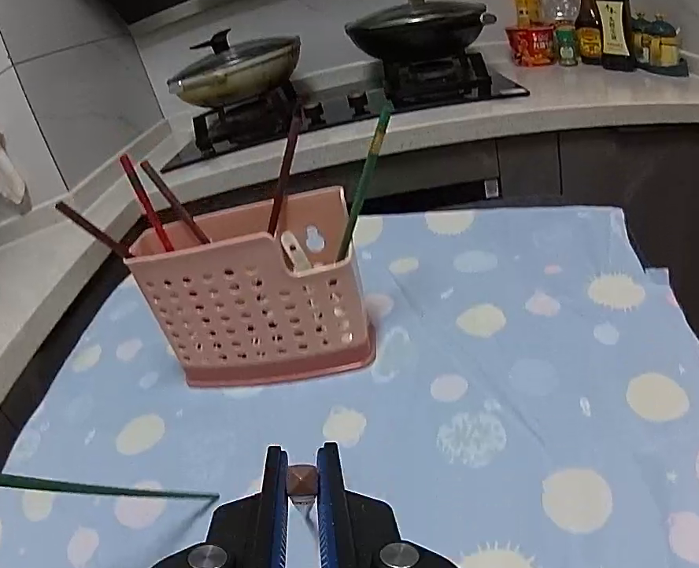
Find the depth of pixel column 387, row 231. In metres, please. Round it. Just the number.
0.61
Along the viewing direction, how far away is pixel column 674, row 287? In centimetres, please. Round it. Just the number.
96
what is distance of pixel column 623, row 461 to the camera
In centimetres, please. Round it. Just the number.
29
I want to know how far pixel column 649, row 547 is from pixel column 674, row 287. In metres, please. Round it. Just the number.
0.94
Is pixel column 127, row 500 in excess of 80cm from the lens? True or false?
False
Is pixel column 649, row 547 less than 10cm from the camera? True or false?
False
